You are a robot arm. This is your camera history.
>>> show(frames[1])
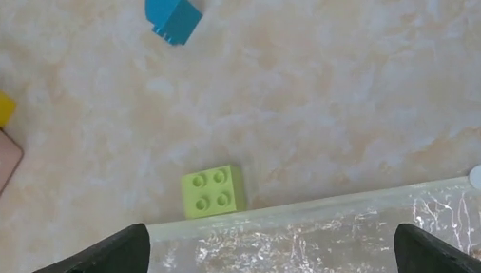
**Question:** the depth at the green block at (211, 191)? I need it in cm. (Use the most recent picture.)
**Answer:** ~29.1cm

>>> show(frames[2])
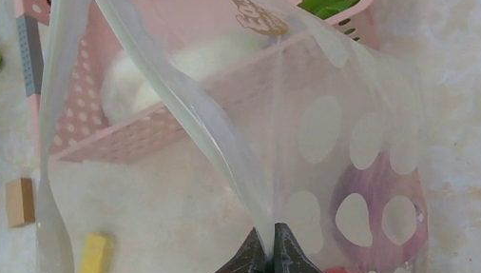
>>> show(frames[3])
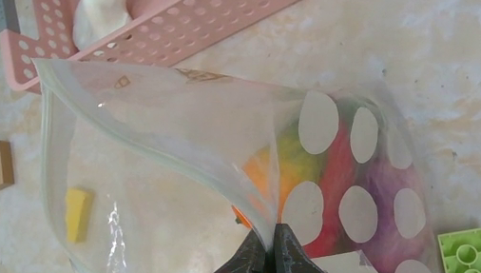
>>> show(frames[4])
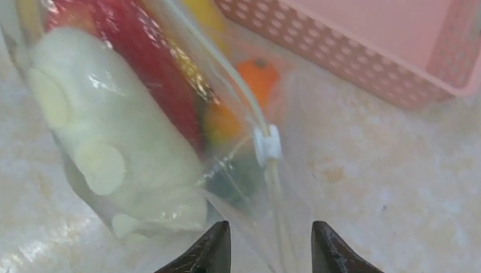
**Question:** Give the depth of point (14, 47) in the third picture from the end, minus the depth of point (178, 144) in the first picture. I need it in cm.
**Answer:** 20.8cm

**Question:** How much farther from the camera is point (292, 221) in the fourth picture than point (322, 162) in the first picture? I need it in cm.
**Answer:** 7.4cm

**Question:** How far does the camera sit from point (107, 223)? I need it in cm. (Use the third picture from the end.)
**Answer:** ~41.5cm

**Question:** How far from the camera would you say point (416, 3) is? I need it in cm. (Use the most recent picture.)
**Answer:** ~40.7cm

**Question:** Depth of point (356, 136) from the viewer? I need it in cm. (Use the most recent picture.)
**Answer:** ~37.6cm

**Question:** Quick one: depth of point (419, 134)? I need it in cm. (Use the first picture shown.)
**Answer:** ~25.8cm

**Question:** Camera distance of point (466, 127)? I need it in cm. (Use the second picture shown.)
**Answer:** ~28.1cm

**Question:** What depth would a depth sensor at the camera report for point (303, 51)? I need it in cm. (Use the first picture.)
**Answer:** ~30.0cm

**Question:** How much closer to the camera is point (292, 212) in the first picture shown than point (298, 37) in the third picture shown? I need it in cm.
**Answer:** 7.8cm

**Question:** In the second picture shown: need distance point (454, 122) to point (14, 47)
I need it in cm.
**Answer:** ~50.3cm

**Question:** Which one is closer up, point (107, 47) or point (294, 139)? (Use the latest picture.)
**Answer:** point (107, 47)

